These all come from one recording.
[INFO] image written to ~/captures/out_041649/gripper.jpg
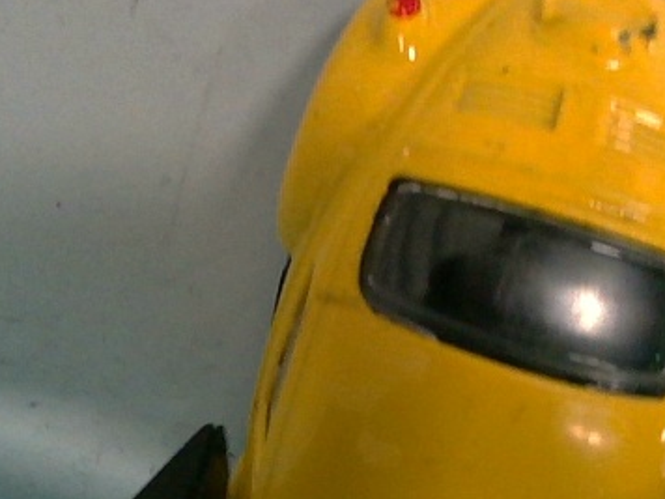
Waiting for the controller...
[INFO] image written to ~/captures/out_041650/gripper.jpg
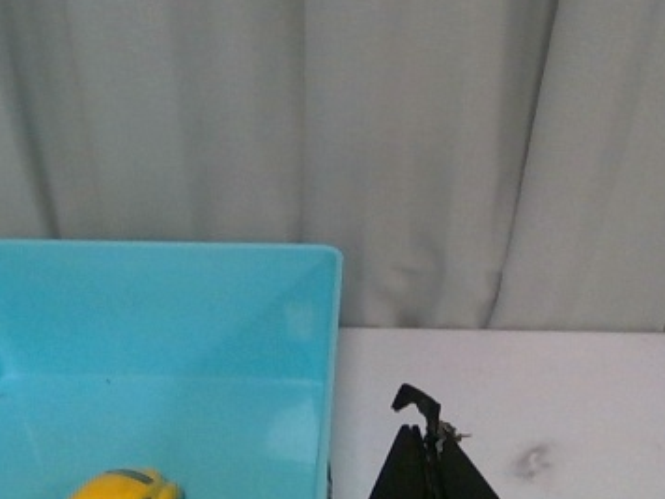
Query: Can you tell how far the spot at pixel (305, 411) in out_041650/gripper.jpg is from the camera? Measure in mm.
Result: 475 millimeters
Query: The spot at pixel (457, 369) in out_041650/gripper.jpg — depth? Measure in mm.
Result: 516 millimeters
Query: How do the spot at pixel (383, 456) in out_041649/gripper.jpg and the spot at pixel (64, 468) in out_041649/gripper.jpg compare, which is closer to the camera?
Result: The spot at pixel (383, 456) in out_041649/gripper.jpg
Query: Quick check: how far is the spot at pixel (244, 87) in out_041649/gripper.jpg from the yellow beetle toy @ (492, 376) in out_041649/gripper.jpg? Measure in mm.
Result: 45 millimeters
